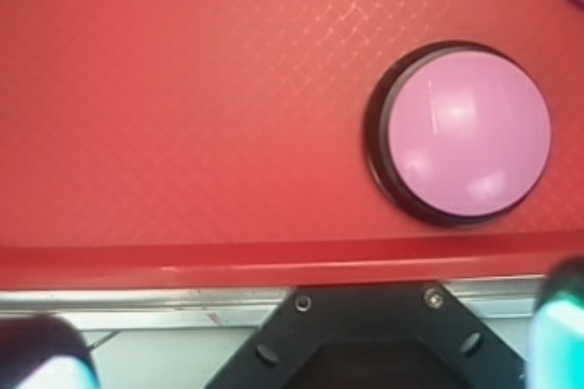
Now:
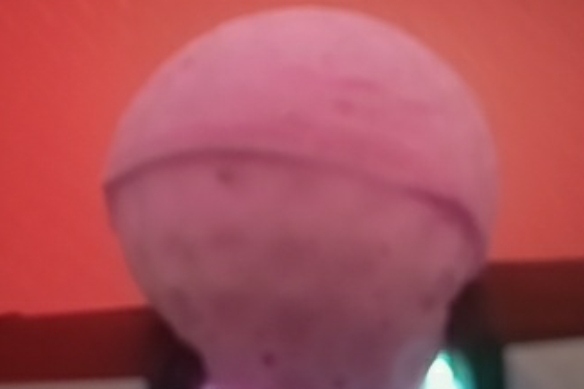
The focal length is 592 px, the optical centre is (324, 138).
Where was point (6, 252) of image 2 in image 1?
out of view
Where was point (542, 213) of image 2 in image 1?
out of view
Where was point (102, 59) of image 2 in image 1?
out of view
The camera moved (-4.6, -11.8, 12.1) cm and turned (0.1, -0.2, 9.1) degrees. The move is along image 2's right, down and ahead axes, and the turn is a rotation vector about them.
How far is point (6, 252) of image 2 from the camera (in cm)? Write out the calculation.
In image 1: out of view, so can't triangulate
Depth ≈ 16.8 cm
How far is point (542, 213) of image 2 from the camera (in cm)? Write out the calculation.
In image 1: out of view, so can't triangulate
Depth ≈ 17.0 cm
